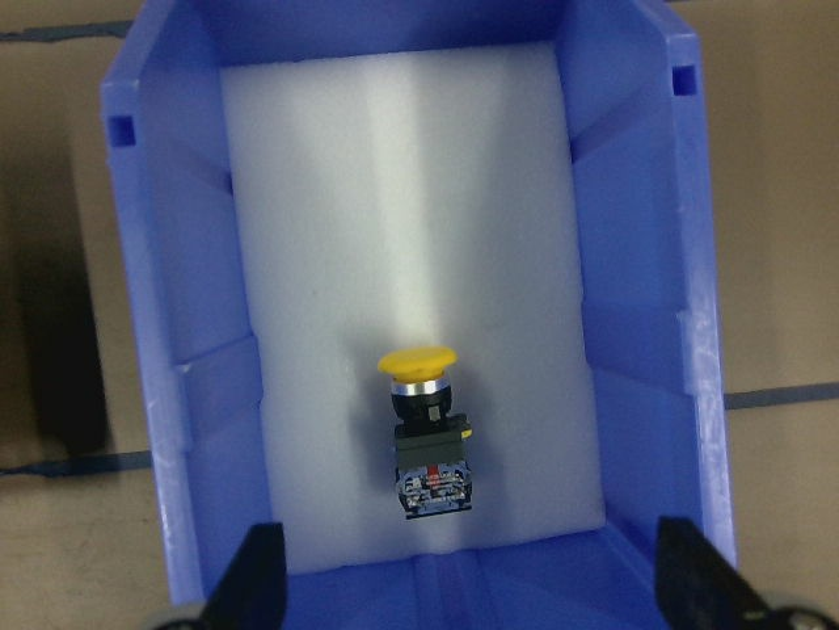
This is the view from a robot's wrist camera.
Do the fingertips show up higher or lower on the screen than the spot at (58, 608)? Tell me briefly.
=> The fingertips are higher in the image.
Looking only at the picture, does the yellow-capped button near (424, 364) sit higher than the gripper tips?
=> Yes.
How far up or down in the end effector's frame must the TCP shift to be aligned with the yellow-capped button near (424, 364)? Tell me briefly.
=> The gripper should go 0.024 m up.
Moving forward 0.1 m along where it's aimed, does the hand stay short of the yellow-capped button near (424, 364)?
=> Yes
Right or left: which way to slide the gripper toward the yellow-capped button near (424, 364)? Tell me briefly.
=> From what I can see, left.
